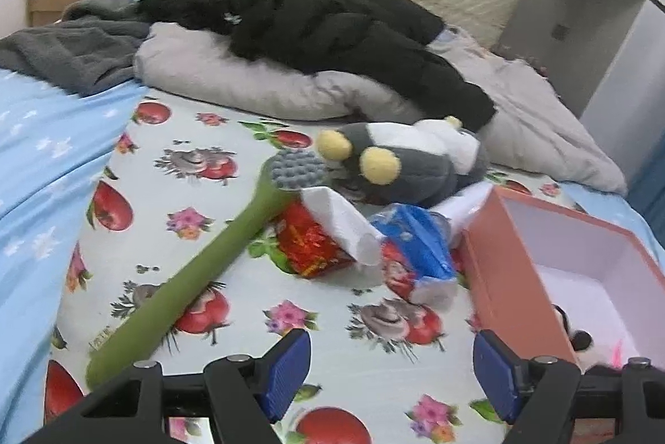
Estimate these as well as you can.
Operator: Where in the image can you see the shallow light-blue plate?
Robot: I can't see the shallow light-blue plate here.
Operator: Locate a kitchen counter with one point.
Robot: This photo doesn't show any kitchen counter.
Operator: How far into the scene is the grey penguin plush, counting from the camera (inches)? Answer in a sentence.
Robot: Its depth is about 23.5 in.
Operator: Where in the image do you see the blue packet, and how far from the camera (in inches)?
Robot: 423,249, 21.4 in
